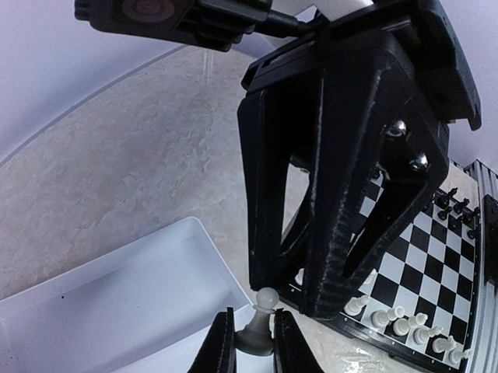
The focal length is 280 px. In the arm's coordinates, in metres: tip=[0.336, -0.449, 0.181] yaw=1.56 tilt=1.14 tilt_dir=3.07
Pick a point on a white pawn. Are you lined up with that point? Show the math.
White pawn: at (253, 339)
Going straight down, the gripper lands at: (253, 322)
Gap right in the picture ≈ -0.001 m
Gap up in the picture ≈ -0.007 m
Picture right, in the arm's axes = (cos(yaw), sin(yaw)) = (cos(1.56), sin(1.56)) = (0.011, 1.000)
Picture up, in the arm's axes = (-sin(yaw), cos(yaw)) = (-1.000, 0.011)
Move = gap right × picture right + gap up × picture up = -0.001 × (0.011, 1.000) + (-0.007) × (-1.000, 0.011) = (0.007, -0.001) m
New position = tip + move = (0.336, -0.449) + (0.007, -0.001) = (0.343, -0.450) m
Length of the move = √(0.007² + (-0.001)²) = 0.007 m
Lined up (within 0.02 m)? 0.007 < 0.02, so yes
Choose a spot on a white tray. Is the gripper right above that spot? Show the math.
White tray: at (135, 310)
Going straight down, the gripper lands at: (253, 322)
Gap right in the picture ≈ -0.092 m
Gap up in the picture ≈ 0.036 m
Picture right, in the arm's axes = (cos(yaw), sin(yaw)) = (cos(1.56), sin(1.56)) = (0.011, 1.000)
Picture up, in the arm's axes = (-sin(yaw), cos(yaw)) = (-1.000, 0.011)
Move = gap right × picture right + gap up × picture up = -0.092 × (0.011, 1.000) + 0.036 × (-1.000, 0.011) = (-0.037, -0.092) m
New position = tip + move = (0.336, -0.449) + (-0.037, -0.092) = (0.299, -0.541) m
Length of the move = √((-0.037)² + (-0.092)²) = 0.099 m
Lined up (within 0.02 m)? 0.099 ≥ 0.02, so no
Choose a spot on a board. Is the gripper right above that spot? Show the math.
Board: at (428, 270)
Going straight down, the gripper lands at: (253, 322)
Gap right in the picture ≈ 0.244 m
Gap up in the picture ≈ 0.076 m
Picture right, in the arm's axes = (cos(yaw), sin(yaw)) = (cos(1.56), sin(1.56)) = (0.011, 1.000)
Picture up, in the arm's axes = (-sin(yaw), cos(yaw)) = (-1.000, 0.011)
Move = gap right × picture right + gap up × picture up = 0.244 × (0.011, 1.000) + 0.076 × (-1.000, 0.011) = (-0.073, 0.245) m
New position = tip + move = (0.336, -0.449) + (-0.073, 0.245) = (0.263, -0.204) m
Length of the move = √((-0.073)² + 0.245²) = 0.256 m
Lined up (within 0.02 m)? 0.256 ≥ 0.02, so no
